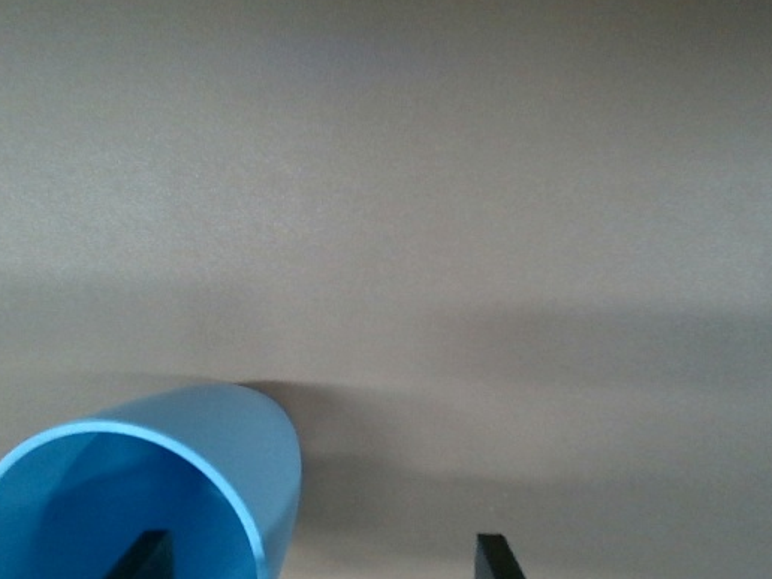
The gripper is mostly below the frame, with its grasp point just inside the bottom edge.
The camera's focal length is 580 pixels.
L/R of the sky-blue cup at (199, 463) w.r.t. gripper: Left
